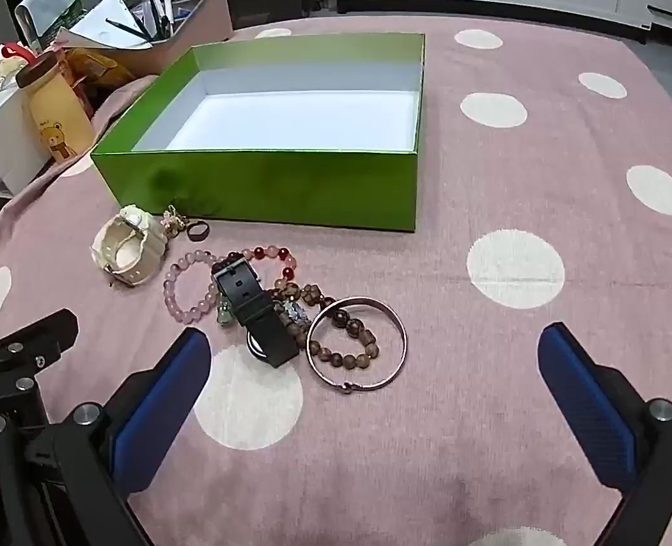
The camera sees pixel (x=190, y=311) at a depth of 10 inches.
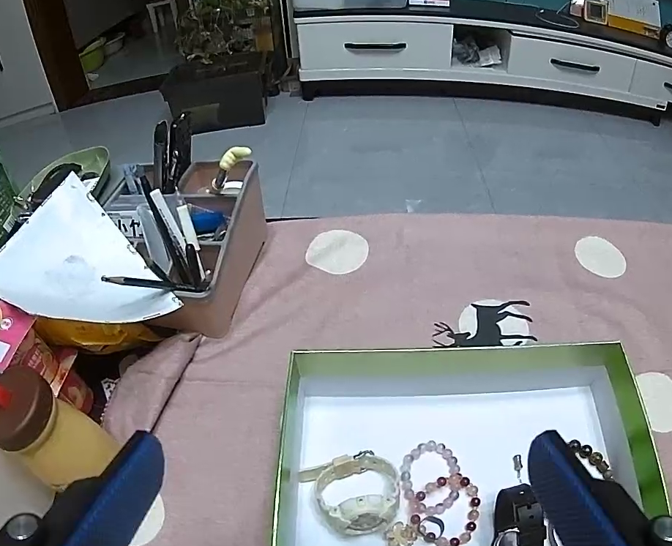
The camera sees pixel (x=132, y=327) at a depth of 16 inches.
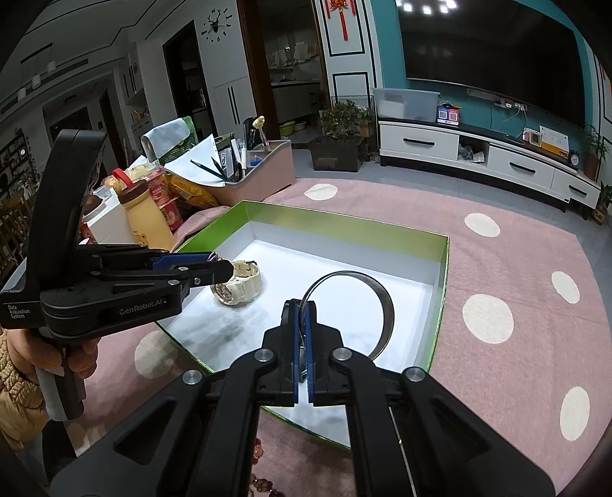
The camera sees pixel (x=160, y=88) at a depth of 97 inches.
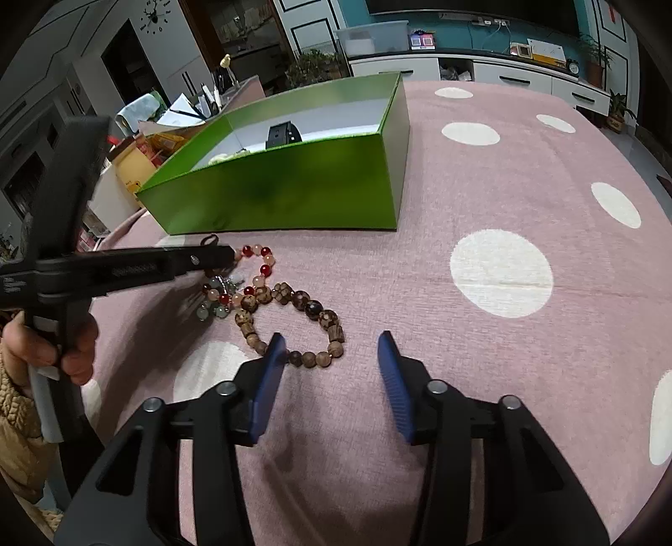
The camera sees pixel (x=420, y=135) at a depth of 10 inches.
